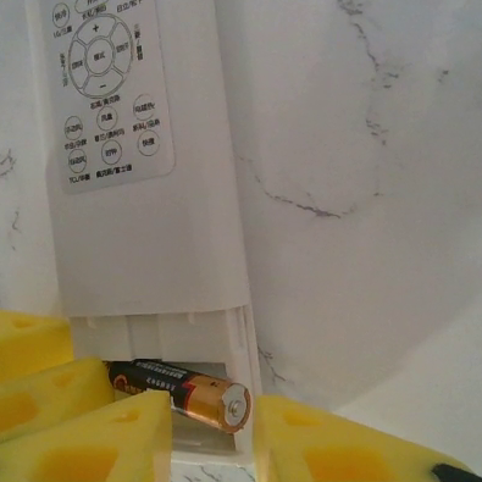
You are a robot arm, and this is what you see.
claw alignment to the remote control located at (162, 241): Left: 0.012 metres and up: 0.022 metres.
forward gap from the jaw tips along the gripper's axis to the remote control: 0.032 metres.
